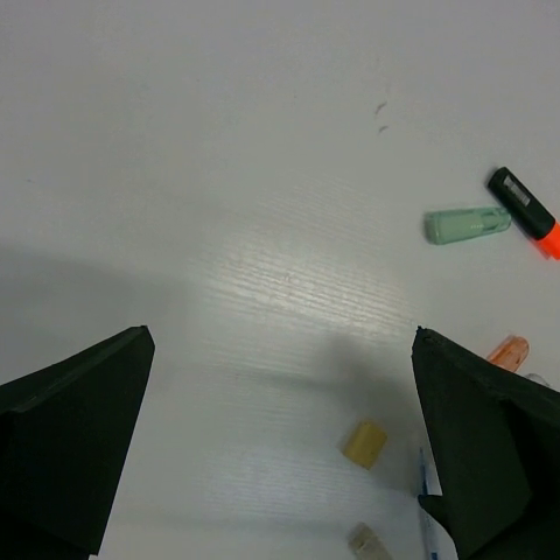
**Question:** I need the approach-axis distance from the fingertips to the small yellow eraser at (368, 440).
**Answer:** 54 mm.

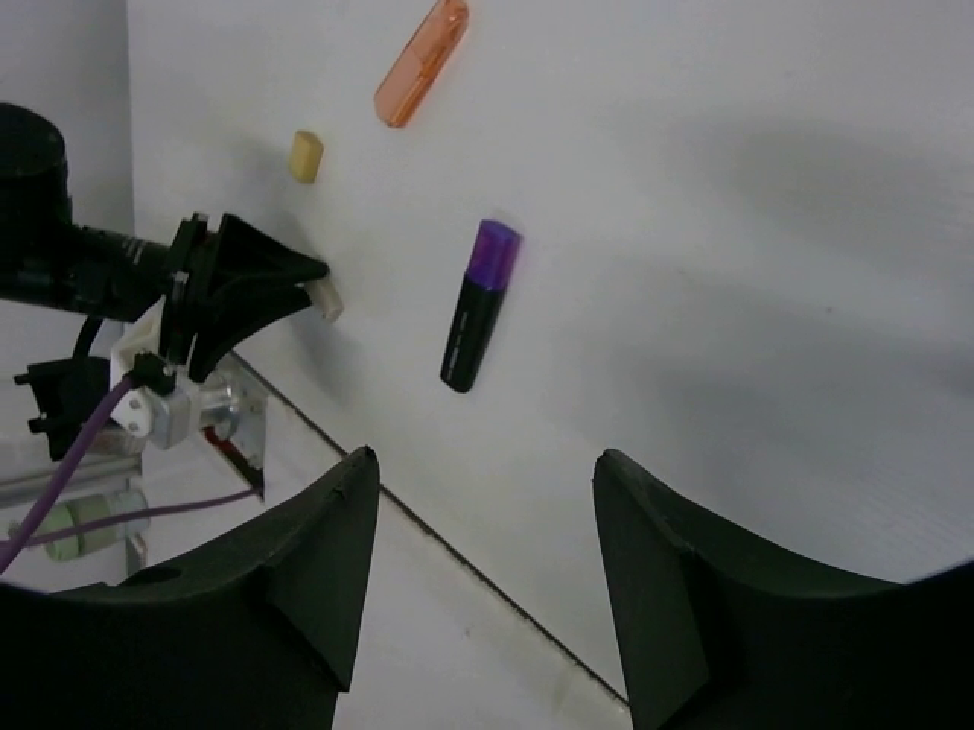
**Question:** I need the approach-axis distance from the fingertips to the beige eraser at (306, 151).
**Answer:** 332 mm.

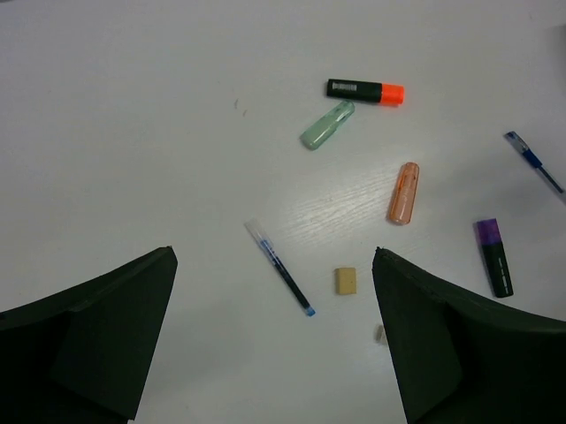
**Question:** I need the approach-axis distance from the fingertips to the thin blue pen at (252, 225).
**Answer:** 188 mm.

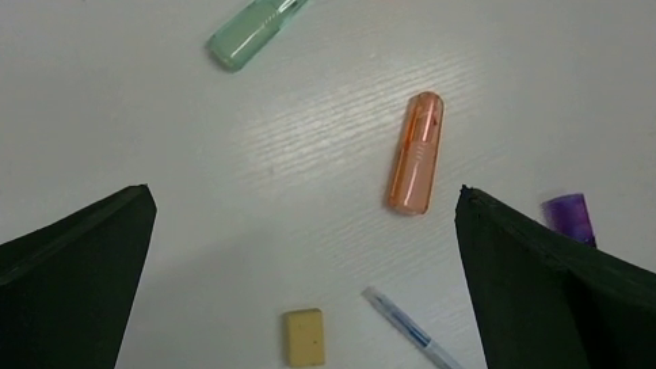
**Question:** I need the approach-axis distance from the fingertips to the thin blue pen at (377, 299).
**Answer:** 60 mm.

